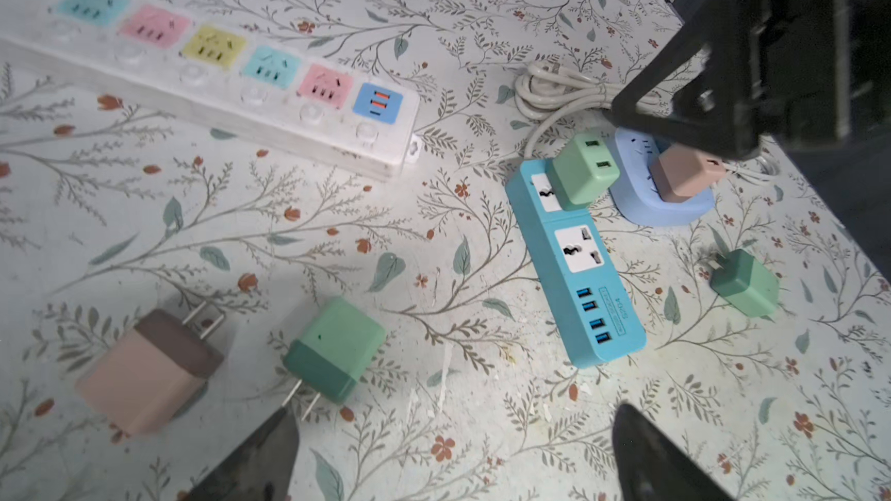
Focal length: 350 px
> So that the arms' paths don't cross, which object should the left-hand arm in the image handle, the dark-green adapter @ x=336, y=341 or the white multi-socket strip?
The white multi-socket strip.
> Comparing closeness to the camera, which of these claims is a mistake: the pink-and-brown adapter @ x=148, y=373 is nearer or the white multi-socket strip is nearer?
The white multi-socket strip is nearer.
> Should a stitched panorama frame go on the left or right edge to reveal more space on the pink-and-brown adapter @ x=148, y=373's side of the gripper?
Left.
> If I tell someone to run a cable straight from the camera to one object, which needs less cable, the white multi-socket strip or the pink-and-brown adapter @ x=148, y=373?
The pink-and-brown adapter.
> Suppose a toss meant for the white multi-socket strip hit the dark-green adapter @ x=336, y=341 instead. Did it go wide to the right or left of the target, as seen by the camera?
Right.
